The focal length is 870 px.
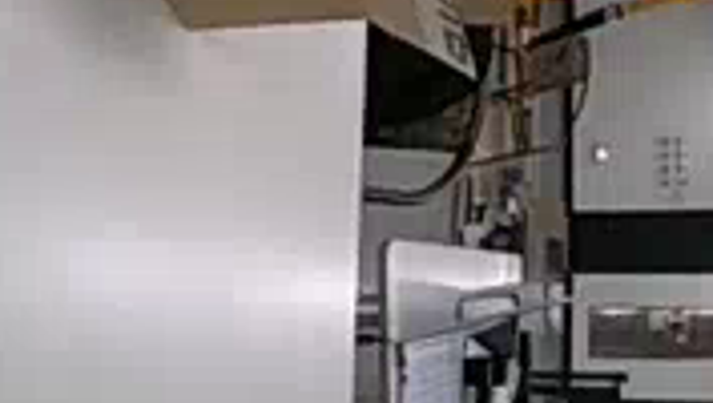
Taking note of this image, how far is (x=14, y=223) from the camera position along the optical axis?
0.375m

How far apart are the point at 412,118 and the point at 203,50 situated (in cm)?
91.1

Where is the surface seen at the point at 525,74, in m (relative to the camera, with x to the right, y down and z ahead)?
(0.899, -0.665, 4.583)

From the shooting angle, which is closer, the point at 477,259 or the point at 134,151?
the point at 134,151

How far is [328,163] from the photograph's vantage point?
688 mm

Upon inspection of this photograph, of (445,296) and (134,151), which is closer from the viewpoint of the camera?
(134,151)

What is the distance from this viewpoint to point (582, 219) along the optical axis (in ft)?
31.492

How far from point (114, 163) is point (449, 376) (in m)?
1.108

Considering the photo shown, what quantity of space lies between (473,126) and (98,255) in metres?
1.232

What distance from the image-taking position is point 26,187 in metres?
0.383

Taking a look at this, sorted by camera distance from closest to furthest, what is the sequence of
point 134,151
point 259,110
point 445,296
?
1. point 134,151
2. point 259,110
3. point 445,296

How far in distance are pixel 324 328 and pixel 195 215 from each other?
203 millimetres

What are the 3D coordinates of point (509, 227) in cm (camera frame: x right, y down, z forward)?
(99.9, 17.2, 558.3)

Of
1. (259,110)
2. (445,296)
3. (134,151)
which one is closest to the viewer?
(134,151)

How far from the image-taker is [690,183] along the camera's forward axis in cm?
923.7

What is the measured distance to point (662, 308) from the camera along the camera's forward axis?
925.5 cm

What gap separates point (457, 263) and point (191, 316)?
1122 mm

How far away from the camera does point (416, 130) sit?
63.37 inches

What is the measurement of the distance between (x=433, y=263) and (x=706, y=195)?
8576mm

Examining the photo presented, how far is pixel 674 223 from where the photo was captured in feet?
30.475

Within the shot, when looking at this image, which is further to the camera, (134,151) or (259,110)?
(259,110)

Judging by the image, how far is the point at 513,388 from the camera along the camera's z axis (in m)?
1.552

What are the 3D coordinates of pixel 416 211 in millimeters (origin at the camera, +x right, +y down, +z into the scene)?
(311, 54, 4343)
